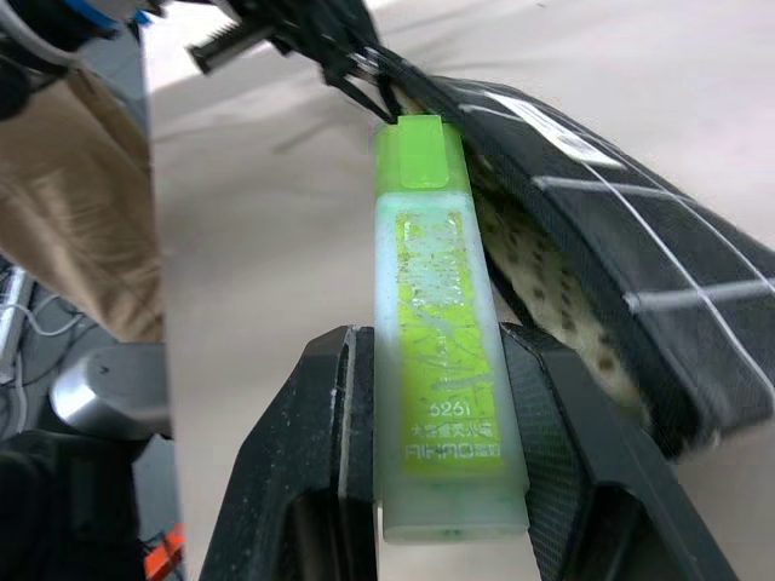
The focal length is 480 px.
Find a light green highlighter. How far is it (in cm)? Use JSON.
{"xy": [448, 453], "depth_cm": 7.2}
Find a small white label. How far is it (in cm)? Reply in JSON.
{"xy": [558, 136], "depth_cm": 14.8}
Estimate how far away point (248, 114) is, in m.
0.340
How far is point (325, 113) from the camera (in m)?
0.315
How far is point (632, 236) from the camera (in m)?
0.113
